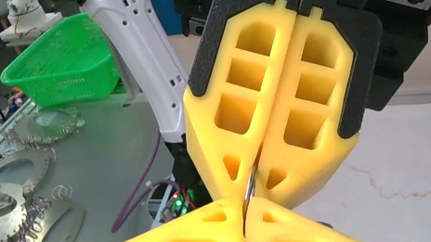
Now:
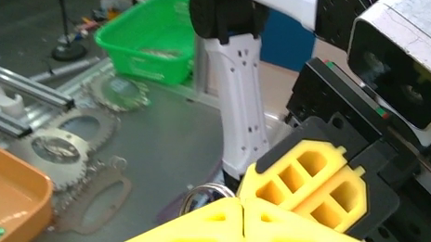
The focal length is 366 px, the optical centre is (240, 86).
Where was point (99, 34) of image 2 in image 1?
[5, 73]
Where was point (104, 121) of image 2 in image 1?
[37, 157]
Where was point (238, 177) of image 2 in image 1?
[181, 139]
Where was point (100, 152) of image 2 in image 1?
[41, 189]
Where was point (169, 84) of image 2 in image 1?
[100, 98]
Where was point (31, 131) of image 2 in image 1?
out of view
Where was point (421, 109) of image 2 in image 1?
moved
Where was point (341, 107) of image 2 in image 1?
moved
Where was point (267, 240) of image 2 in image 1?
on the gripper
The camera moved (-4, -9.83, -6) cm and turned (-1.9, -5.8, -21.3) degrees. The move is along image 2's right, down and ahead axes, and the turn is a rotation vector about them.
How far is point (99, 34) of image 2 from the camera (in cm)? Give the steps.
Same point in image 1: (5, 73)
Lens distortion: small
Corrected for the turn = (5, 73) rotated by (1.9, 5.8, 21.3) degrees = (74, -12)
Disparity in y = -12 - 34 = -46 px
Pixels from centre = -12 - 86 = -98 px
Depth = (focal length * move down - pixels from centre * move ahead) / disparity = (366 * (-9.83) - (-98) * (-6)) / (-46) = (-3597.78 - 588) / (-46) = -4185.78 / (-46) = 91.0 cm
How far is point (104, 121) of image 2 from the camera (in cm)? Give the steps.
Same point in image 1: (37, 157)
Lens distortion: small
Corrected for the turn = (37, 157) rotated by (1.9, 5.8, 21.3) degrees = (74, 74)
Disparity in y = 74 - 121 = -47 px
Pixels from centre = 74 - 86 = -12 px
Depth = (focal length * move down - pixels from centre * move ahead) / disparity = (366 * (-9.83) - (-12) * (-6)) / (-47) = (-3597.78 - 72) / (-47) = -3669.78 / (-47) = 78.1 cm
